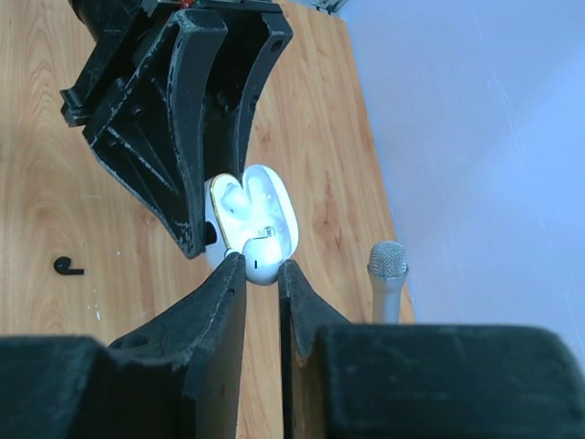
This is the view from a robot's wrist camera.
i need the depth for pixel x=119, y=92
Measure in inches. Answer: Approximately 7.1 in
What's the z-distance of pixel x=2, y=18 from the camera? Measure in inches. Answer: Approximately 17.9 in
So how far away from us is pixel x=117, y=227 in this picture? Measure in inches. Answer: Approximately 18.3 in
